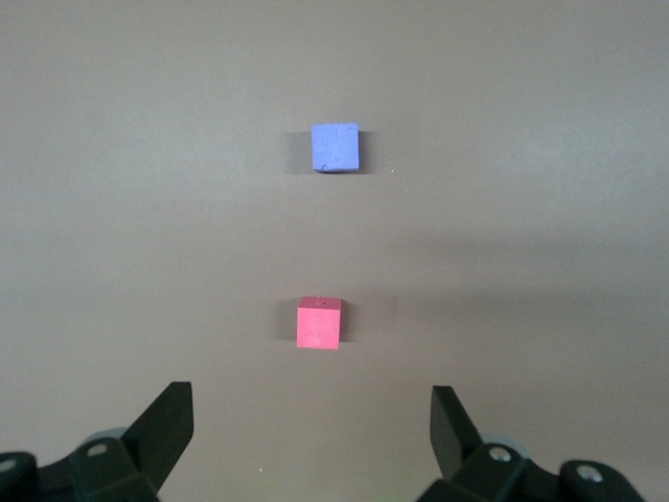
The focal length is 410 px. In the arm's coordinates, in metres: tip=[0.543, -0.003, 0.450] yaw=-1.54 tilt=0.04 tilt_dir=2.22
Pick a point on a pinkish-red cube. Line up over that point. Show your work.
Pinkish-red cube: pixel (318, 324)
Going straight down, the gripper lands at: (340, 263)
Offset right in the image ≈ -0.031 m
Offset up in the image ≈ -0.079 m
Image right, in the arm's axes = (cos(yaw), sin(yaw)) = (cos(-1.54), sin(-1.54)) = (0.031, -1.000)
Image up, in the arm's axes = (-sin(yaw), cos(yaw)) = (1.000, 0.031)
Move = offset right × image right + offset up × image up = -0.031 × (0.031, -1.000) + (-0.079) × (1.000, 0.031) = (-0.080, 0.029) m
New position = tip + move = (0.543, -0.003) + (-0.080, 0.029) = (0.463, 0.026) m
Length of the move = √((-0.080)² + 0.029²) = 0.085 m
Already lined up (within 0.02 m)? 0.085 ≥ 0.02, so no
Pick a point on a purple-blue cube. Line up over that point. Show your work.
Purple-blue cube: pixel (335, 146)
Going straight down, the gripper lands at: (340, 263)
Offset right in the image ≈ -0.002 m
Offset up in the image ≈ 0.162 m
Image right, in the arm's axes = (cos(yaw), sin(yaw)) = (cos(-1.54), sin(-1.54)) = (0.031, -1.000)
Image up, in the arm's axes = (-sin(yaw), cos(yaw)) = (1.000, 0.031)
Move = offset right × image right + offset up × image up = -0.002 × (0.031, -1.000) + 0.162 × (1.000, 0.031) = (0.162, 0.007) m
New position = tip + move = (0.543, -0.003) + (0.162, 0.007) = (0.705, 0.004) m
Length of the move = √(0.162² + 0.007²) = 0.162 m
Already lined up (within 0.02 m)? 0.162 ≥ 0.02, so no
